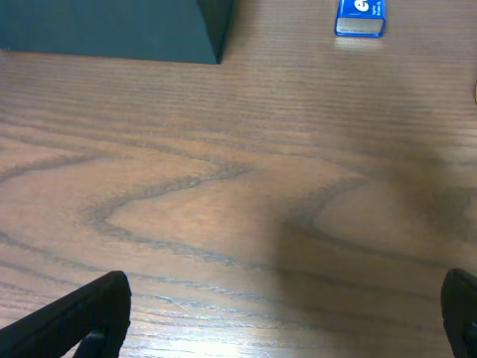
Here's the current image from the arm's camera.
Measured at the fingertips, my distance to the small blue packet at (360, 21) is 9.0 in.
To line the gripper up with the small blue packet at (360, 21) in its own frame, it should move 2.4 in to the right and 3.1 in up.
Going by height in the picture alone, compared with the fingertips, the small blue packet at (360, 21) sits higher.
